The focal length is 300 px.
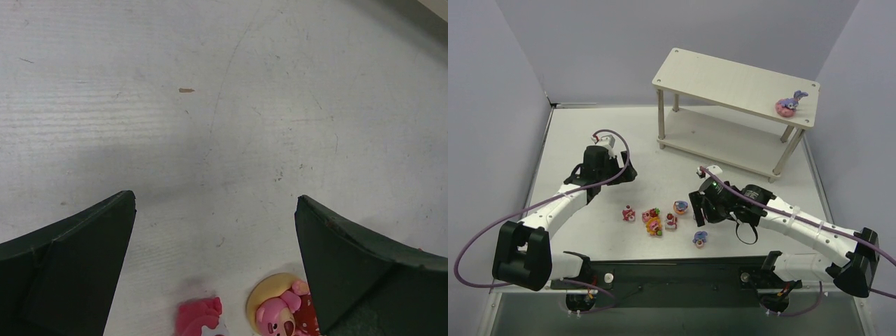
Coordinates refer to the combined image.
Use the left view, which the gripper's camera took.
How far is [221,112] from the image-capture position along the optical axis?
24.8cm

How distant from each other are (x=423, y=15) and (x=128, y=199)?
1.216ft

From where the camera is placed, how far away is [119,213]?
0.130 m

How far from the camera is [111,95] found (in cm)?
21.6

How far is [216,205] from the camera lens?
25.2 centimetres

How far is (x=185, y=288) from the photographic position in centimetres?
24.7

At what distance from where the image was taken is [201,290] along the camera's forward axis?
9.93 inches

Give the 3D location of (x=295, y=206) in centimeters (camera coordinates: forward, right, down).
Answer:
(28.0, 6.7, 3.6)

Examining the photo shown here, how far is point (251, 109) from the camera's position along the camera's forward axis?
0.257 meters

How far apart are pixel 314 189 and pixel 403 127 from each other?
13.4 centimetres

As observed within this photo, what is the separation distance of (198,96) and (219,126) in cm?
3.0

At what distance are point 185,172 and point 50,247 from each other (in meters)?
0.161

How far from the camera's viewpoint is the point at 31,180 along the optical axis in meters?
0.201

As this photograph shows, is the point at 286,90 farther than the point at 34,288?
Yes

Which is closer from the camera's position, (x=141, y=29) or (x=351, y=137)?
(x=141, y=29)

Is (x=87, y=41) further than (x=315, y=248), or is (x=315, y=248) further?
(x=87, y=41)

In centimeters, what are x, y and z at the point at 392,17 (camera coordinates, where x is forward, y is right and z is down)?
(30.8, 17.8, -15.8)
